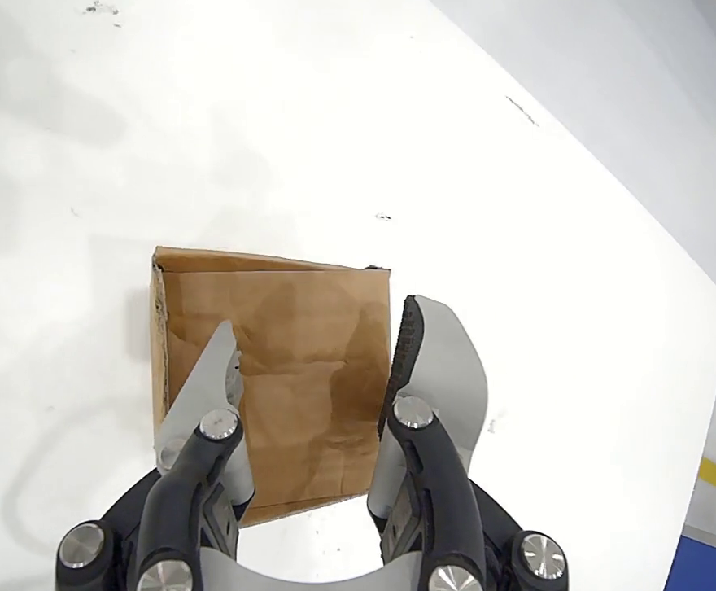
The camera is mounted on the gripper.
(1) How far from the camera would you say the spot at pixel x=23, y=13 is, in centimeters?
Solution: The camera is 16.3 cm from the spot at pixel x=23, y=13.
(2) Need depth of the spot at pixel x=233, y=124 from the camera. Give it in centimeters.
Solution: Its depth is about 20.2 cm.
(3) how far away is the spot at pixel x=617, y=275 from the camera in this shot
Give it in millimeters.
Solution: Somewhere near 341 mm.
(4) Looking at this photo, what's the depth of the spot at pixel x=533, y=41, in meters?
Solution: Maybe 1.344 m.
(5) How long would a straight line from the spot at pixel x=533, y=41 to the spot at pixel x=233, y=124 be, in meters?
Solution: Somewhere around 1.503 m.
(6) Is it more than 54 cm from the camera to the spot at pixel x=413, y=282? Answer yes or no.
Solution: no
